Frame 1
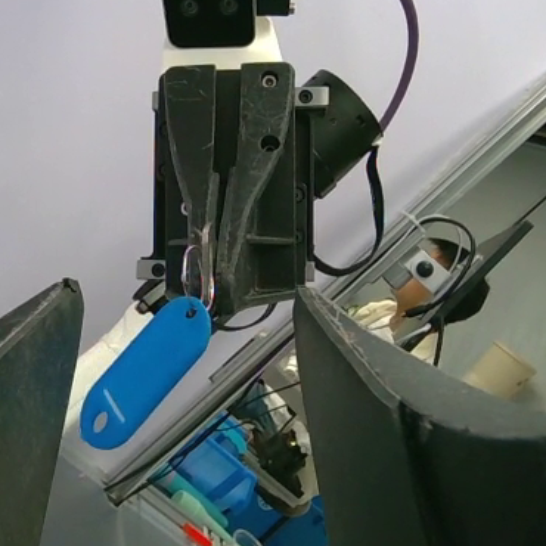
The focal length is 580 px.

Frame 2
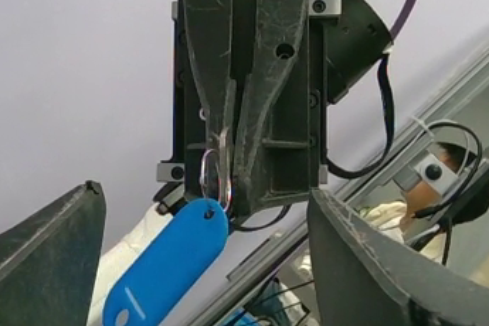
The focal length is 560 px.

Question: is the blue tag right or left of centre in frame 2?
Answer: left

